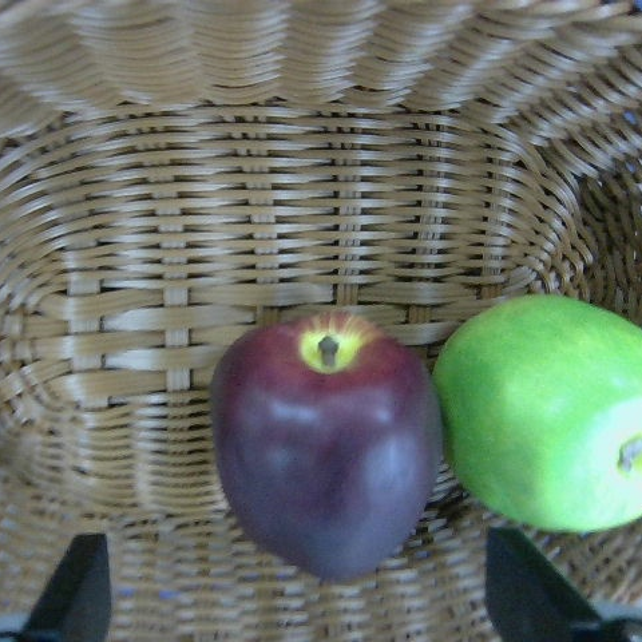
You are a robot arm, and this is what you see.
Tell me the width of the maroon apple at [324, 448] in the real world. Maybe 7.2 cm.
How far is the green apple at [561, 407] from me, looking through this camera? 19.5 cm.
